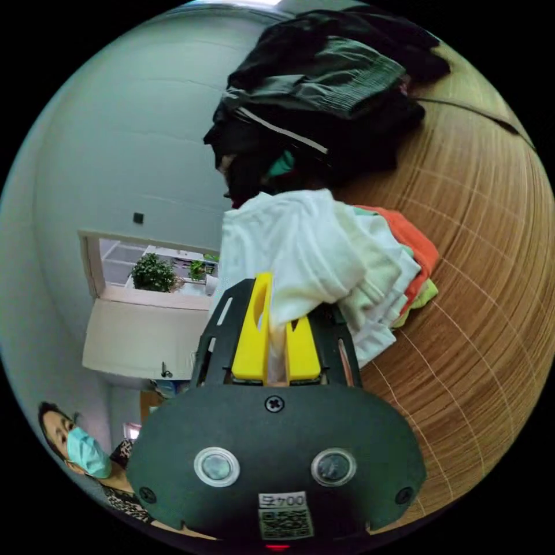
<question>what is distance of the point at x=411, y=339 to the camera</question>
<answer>13.2 cm</answer>
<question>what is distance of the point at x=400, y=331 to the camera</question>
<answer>14.4 cm</answer>
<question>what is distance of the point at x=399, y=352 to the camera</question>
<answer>13.9 cm</answer>
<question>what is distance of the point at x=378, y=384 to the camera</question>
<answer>14.8 cm</answer>
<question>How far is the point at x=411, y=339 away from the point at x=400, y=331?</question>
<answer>1.6 cm</answer>
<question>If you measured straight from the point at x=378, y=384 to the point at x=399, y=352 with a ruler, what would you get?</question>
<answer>4.8 cm</answer>
